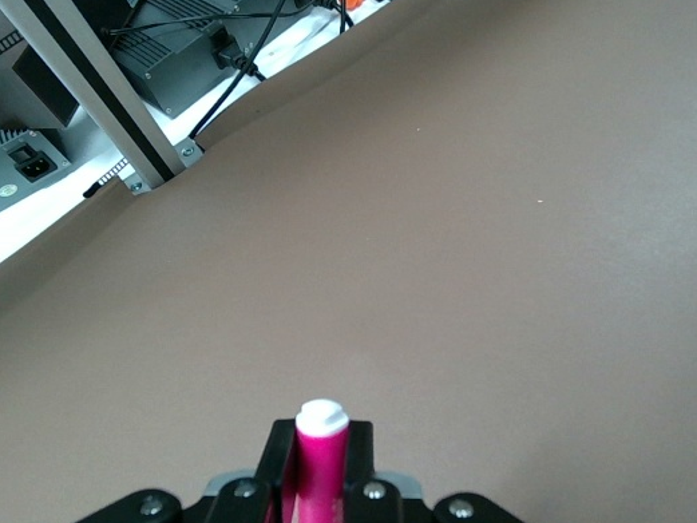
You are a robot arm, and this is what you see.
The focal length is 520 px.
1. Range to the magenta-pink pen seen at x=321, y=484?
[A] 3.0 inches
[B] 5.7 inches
[B]
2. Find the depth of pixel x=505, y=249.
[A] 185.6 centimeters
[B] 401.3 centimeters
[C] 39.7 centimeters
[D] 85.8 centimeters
[C]
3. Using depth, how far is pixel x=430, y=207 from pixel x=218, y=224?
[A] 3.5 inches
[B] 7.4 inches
[B]
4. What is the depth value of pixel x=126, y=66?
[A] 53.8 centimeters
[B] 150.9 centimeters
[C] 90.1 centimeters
[A]
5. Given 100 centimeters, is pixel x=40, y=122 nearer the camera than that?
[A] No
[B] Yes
[B]
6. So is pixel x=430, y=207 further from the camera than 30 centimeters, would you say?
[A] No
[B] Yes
[B]
